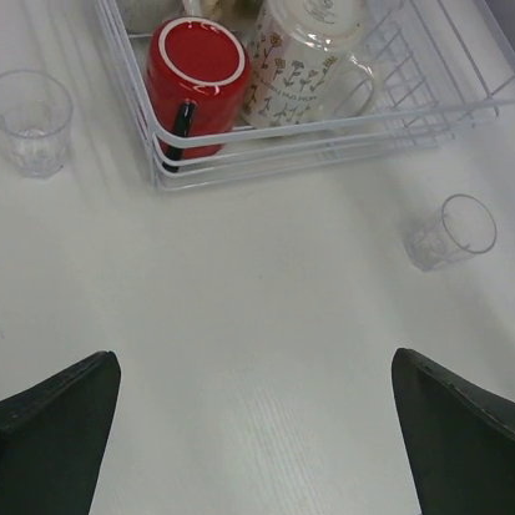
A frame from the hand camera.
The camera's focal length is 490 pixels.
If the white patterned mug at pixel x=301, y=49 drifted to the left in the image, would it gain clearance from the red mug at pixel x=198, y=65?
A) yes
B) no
B
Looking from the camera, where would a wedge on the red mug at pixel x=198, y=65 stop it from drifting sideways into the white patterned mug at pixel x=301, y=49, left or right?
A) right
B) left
A
